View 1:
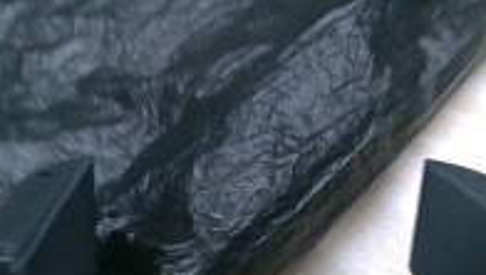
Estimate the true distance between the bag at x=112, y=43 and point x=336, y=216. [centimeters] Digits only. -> 8.6
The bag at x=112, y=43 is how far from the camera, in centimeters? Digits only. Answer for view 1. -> 16.6
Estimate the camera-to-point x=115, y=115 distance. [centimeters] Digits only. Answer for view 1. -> 14.9
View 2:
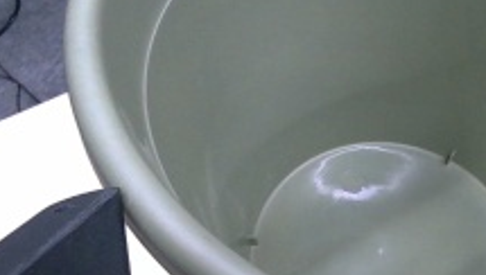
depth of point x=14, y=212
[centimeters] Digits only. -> 34.1
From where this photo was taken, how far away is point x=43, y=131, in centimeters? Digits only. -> 37.9
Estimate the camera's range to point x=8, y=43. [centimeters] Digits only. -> 155.4
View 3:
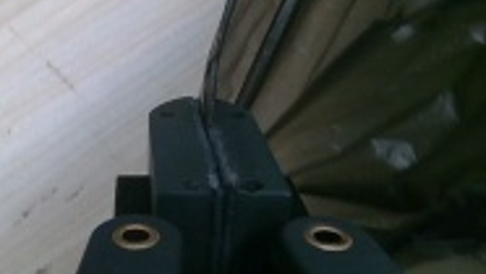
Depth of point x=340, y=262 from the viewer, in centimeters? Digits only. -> 7.1
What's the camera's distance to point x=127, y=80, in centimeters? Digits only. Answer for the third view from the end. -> 15.6
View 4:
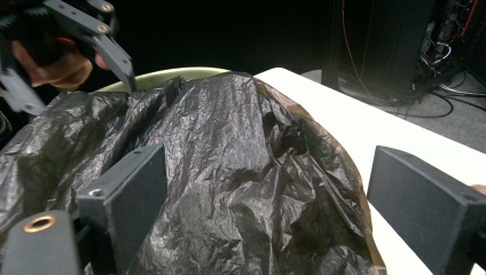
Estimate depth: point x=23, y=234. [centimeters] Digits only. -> 5.0
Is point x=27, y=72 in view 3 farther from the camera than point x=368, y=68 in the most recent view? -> Nope.
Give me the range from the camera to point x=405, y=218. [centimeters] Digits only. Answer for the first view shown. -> 13.6
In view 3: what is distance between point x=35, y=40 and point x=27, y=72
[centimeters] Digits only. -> 1.8
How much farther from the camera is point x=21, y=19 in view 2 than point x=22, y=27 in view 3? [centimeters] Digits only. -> 136.1
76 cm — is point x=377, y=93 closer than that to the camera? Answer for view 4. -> Nope.
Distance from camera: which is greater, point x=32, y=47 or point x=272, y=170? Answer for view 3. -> point x=32, y=47
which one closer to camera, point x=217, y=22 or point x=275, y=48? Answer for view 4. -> point x=217, y=22
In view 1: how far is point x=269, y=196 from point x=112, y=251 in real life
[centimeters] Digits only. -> 3.7
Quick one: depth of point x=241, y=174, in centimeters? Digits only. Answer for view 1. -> 12.9
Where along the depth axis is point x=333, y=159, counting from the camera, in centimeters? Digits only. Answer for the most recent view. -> 14.7
